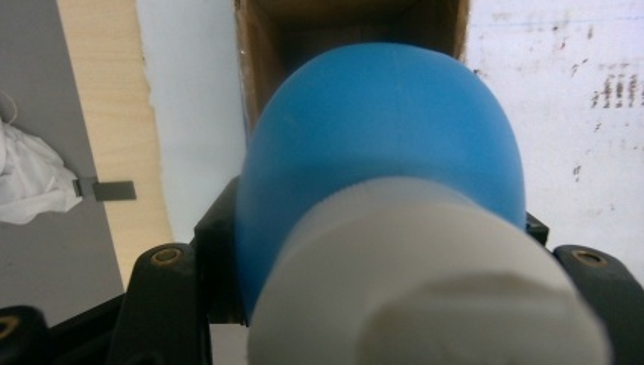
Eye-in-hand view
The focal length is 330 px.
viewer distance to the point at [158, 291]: 7.4 centimetres
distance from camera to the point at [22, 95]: 101.5 centimetres
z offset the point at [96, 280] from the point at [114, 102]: 79.5 centimetres
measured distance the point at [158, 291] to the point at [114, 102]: 32.9 centimetres
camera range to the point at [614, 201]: 33.3 centimetres
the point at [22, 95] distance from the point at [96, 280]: 63.7 centimetres
